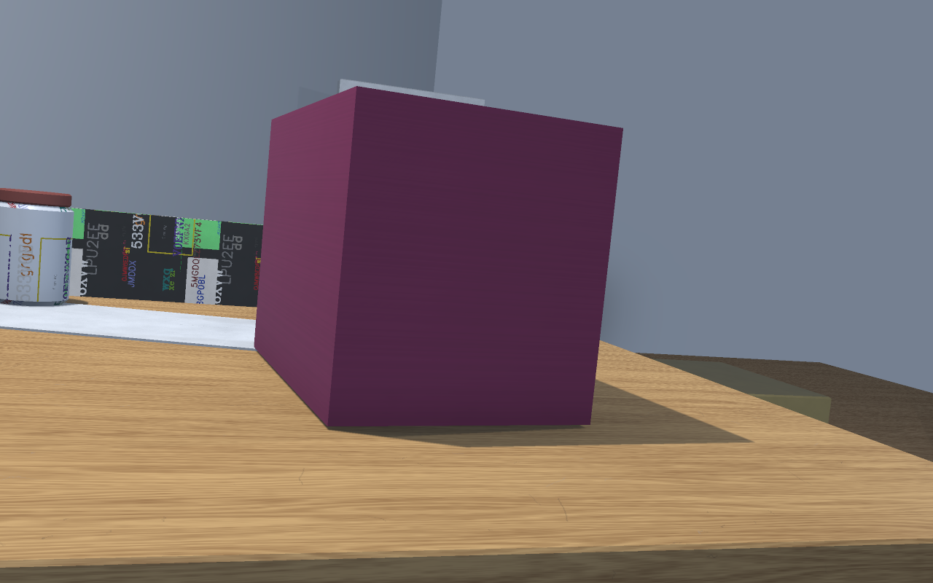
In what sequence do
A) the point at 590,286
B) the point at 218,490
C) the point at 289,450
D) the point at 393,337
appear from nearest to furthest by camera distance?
the point at 218,490 → the point at 289,450 → the point at 393,337 → the point at 590,286

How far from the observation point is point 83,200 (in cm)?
345.2

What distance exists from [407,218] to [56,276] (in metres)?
0.587

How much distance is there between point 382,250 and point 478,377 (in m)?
0.114

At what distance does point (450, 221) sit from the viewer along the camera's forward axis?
1.884 ft

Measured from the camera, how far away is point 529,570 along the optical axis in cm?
38.6

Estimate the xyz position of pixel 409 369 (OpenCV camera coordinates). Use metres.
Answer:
(-0.039, 0.053, 0.575)

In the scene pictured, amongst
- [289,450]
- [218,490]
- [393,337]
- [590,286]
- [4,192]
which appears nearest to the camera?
[218,490]

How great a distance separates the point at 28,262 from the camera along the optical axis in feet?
3.094

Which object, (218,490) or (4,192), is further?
(4,192)

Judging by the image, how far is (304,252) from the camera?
25.58 inches

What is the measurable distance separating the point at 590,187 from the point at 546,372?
137 millimetres

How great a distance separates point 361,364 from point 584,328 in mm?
169

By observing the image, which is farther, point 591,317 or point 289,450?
point 591,317

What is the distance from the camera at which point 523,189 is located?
1.944 feet

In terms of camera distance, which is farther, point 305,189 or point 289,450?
point 305,189

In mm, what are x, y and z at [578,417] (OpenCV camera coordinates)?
(83, 94, 631)

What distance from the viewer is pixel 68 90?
3329mm

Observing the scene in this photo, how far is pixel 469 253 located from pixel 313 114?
0.174m

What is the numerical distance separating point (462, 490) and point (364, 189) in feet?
0.673

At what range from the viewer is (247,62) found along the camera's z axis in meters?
4.197

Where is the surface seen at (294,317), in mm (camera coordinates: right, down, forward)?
(-134, 20, 667)

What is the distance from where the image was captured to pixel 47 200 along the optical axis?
949 millimetres
